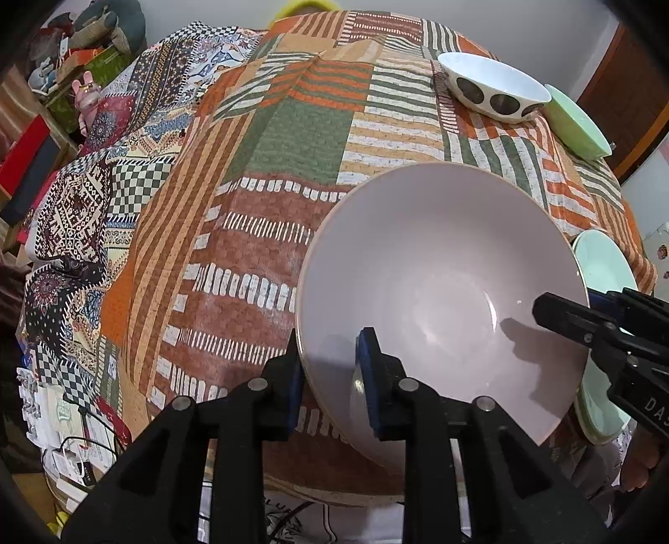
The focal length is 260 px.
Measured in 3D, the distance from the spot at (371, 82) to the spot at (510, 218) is 9 inches.
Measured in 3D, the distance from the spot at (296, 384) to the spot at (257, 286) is 3 inches.
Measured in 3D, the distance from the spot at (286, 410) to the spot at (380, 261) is 4 inches.
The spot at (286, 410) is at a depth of 3 inches.
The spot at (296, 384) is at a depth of 3 inches.
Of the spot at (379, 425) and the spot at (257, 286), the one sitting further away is the spot at (257, 286).
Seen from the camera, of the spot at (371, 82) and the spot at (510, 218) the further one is the spot at (371, 82).
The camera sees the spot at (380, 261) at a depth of 5 inches.
